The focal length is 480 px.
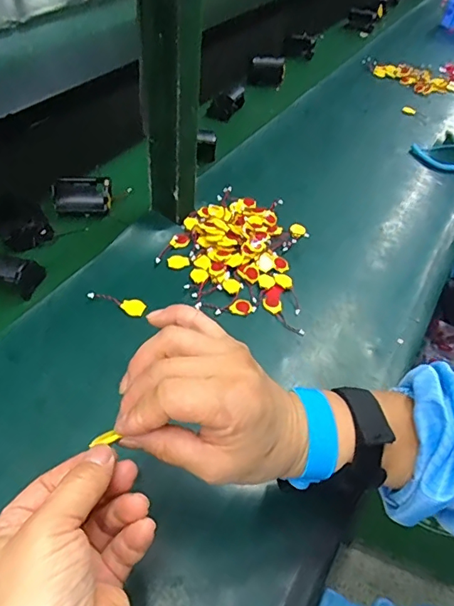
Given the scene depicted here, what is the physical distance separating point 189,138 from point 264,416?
367 mm

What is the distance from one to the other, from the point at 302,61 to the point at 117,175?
0.69m

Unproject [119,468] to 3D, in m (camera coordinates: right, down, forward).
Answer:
(-0.062, 0.095, 0.275)

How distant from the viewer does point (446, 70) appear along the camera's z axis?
1.12m

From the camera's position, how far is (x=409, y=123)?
911 mm

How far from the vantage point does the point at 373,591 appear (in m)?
1.01

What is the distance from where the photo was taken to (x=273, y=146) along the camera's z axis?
0.82 metres

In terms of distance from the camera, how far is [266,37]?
1187 mm

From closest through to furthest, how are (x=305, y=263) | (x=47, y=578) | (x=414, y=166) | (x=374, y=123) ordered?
(x=47, y=578) < (x=305, y=263) < (x=414, y=166) < (x=374, y=123)

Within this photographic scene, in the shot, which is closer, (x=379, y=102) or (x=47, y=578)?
(x=47, y=578)

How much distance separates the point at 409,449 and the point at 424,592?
0.91 metres

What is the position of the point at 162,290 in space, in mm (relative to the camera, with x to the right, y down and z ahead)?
(-71, -14, 526)

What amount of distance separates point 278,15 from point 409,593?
132.4 cm

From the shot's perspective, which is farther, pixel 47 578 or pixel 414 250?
pixel 414 250

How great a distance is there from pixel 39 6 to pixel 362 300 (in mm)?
1987

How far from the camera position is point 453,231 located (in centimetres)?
67.5

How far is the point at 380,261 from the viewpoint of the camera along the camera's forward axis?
60.6 centimetres

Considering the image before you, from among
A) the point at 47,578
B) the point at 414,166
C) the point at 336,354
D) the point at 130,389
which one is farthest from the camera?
the point at 414,166

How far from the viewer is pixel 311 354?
1.614 feet

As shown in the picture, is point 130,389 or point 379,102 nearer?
point 130,389

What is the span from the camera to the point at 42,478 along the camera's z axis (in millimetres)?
274

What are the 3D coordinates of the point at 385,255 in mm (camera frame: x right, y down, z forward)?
(205, -61, 616)

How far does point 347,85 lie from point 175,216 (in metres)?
0.59
